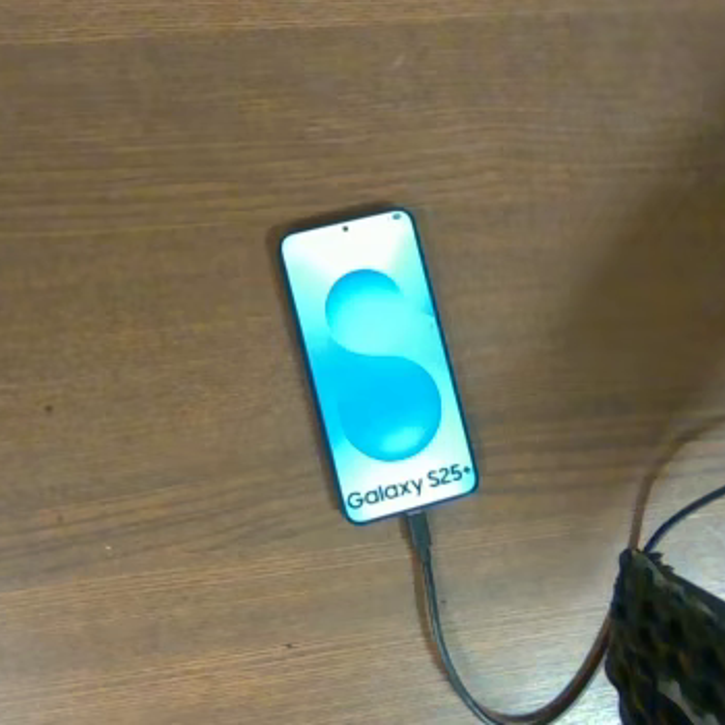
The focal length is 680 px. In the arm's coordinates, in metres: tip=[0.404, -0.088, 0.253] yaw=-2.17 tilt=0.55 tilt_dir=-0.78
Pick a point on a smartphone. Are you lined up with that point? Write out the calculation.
Smartphone: at (353, 259)
Spot straight below the gripper: (247, 458)
Error right in the image ≈ 0.054 m
Error up in the image ≈ 0.105 m
Image right, in the arm's axes = (cos(yaw), sin(yaw)) = (cos(-2.17), sin(-2.17)) = (-0.564, -0.826)
Image up, in the arm's axes = (-sin(yaw), cos(yaw)) = (0.826, -0.564)
Move = error right × image right + error up × image up = 0.054 × (-0.564, -0.826) + 0.105 × (0.826, -0.564) = (0.056, -0.104) m
Target = tip + move = (0.404, -0.088) + (0.056, -0.104) = (0.460, -0.192) m
Length of the move = √(0.056² + (-0.104)²) = 0.118 m
Lined up (within 0.02 m)? 0.118 ≥ 0.02, so no
